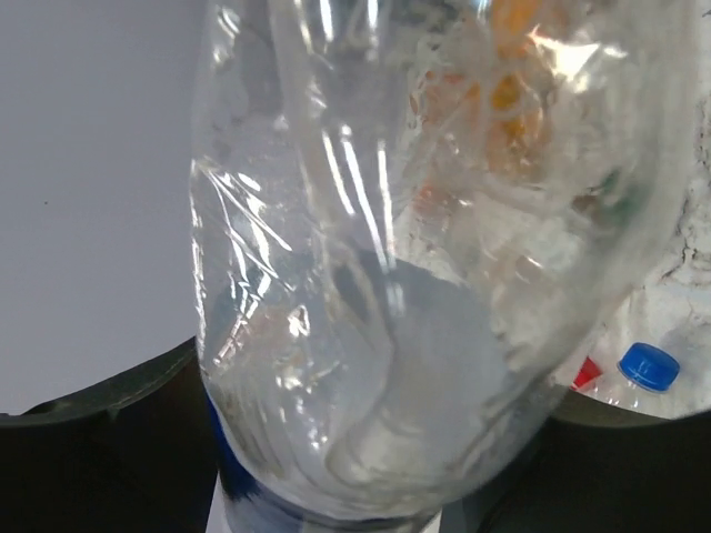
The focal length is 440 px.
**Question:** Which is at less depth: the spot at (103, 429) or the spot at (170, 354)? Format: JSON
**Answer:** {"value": "spot at (103, 429)"}

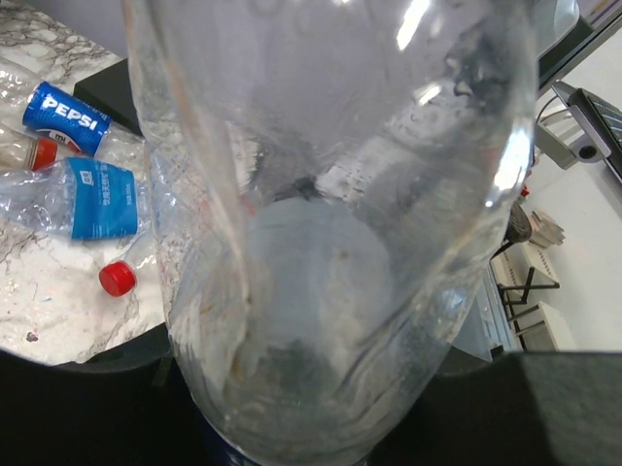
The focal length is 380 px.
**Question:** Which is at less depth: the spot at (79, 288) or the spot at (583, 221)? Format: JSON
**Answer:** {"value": "spot at (79, 288)"}

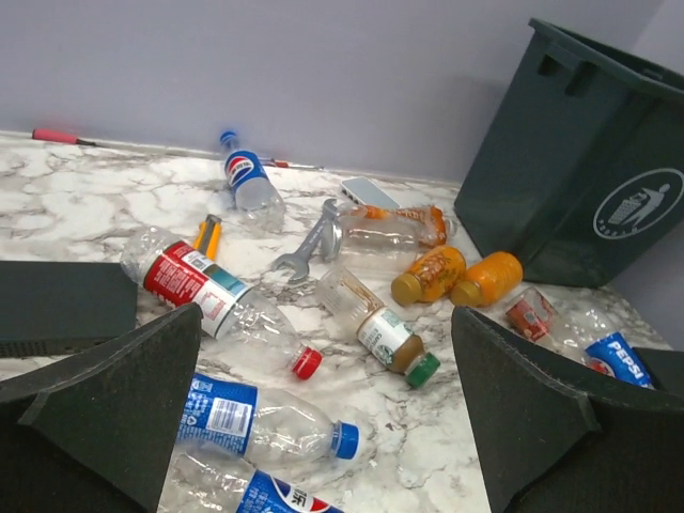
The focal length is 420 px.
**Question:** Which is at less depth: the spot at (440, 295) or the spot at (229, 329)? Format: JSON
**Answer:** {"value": "spot at (229, 329)"}

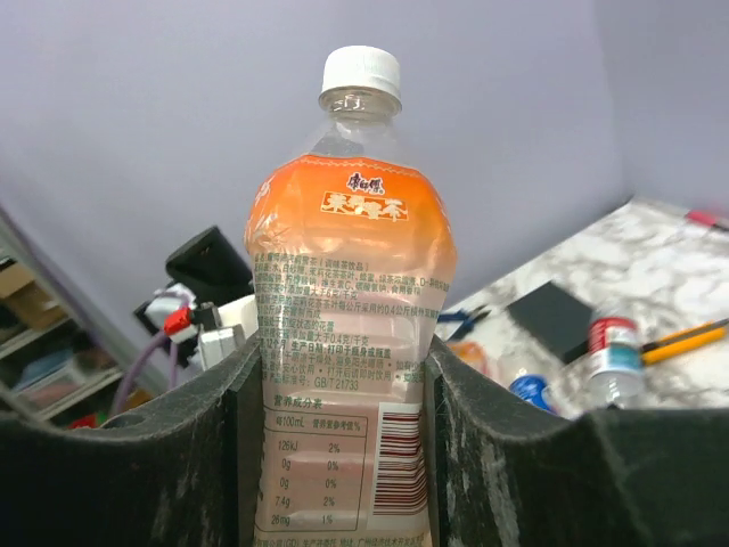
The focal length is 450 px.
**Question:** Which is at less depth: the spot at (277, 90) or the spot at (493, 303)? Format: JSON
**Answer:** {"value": "spot at (277, 90)"}

